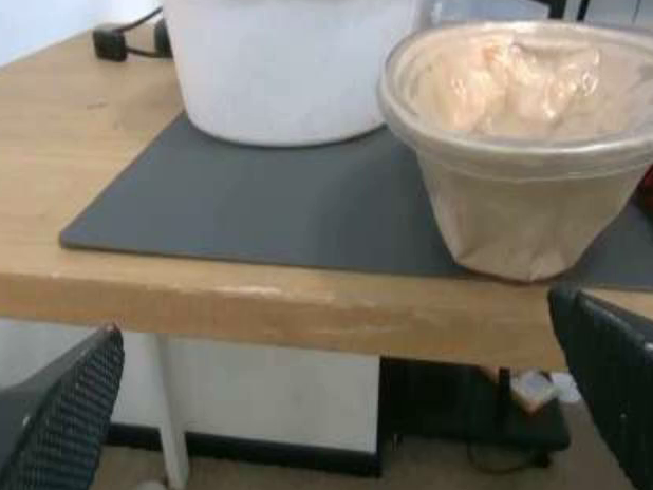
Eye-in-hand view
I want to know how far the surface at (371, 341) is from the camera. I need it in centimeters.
Around 25.2 centimeters.
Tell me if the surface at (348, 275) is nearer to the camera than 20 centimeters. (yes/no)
No.
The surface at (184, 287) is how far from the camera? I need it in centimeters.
Around 25.8 centimeters.
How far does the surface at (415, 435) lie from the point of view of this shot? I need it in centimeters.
Around 119.4 centimeters.
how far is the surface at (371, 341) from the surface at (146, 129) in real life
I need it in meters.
Around 0.288 meters.
